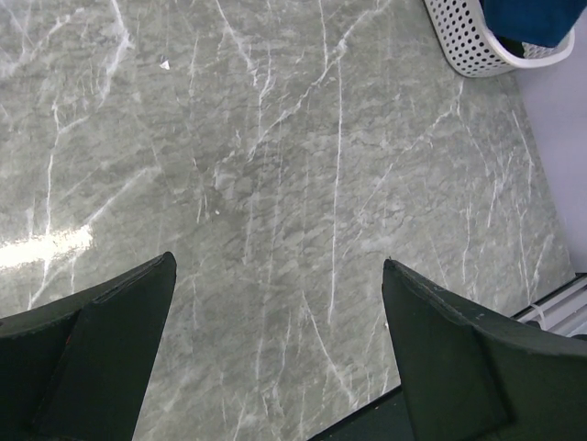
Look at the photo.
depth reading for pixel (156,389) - 31.9 centimetres
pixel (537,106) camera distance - 63.0 centimetres
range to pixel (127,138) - 33.9 centimetres
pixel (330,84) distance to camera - 45.2 centimetres
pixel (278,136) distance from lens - 40.9 centimetres
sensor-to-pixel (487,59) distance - 50.5 centimetres
